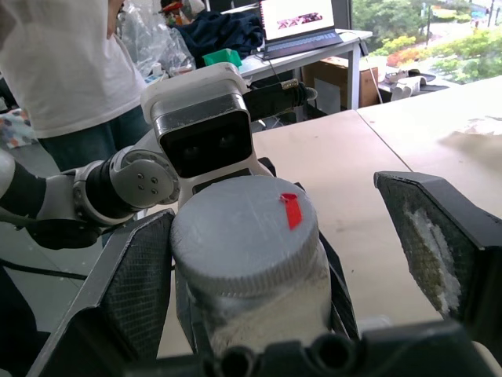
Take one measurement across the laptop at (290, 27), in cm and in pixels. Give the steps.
True size ≈ 29.7 cm
Edge pixels: (265, 29), (333, 24)
Size in the image = √((333 - 265)² + (29 - 24)²) = 68 px
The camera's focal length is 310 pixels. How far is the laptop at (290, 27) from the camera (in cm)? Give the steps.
Distance from the camera = focal length · true size / size in the image = 310 · 29.7 / 68 = 135.4 cm
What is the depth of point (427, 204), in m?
0.07
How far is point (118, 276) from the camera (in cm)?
6.5
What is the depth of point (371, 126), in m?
0.55
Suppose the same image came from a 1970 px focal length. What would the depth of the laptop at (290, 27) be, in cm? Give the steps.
Distance from the camera = focal length · true size / size in the image = 1970 · 29.7 / 68 = 860.4 cm
